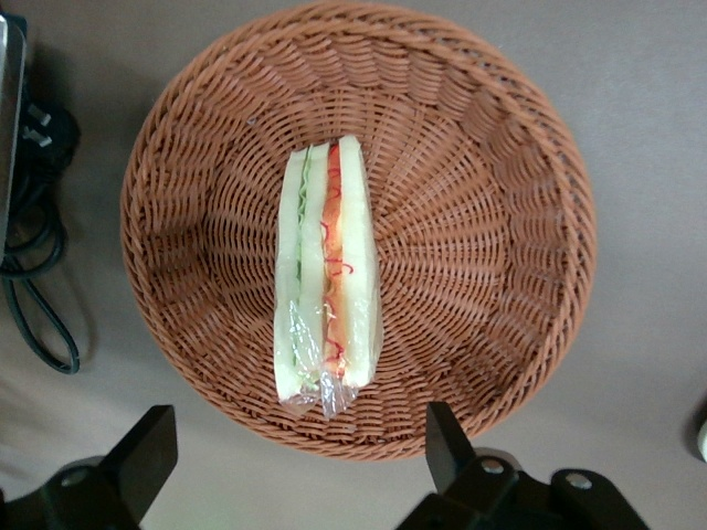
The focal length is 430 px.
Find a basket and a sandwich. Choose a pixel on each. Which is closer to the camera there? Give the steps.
Basket: pixel (497, 221), depth ≈ 28.3 cm
Sandwich: pixel (328, 292), depth ≈ 22.0 cm
Compare the depths: 22.0 < 28.3
Answer: sandwich
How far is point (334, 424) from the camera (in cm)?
32.3
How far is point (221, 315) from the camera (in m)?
0.332
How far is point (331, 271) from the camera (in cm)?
22.4
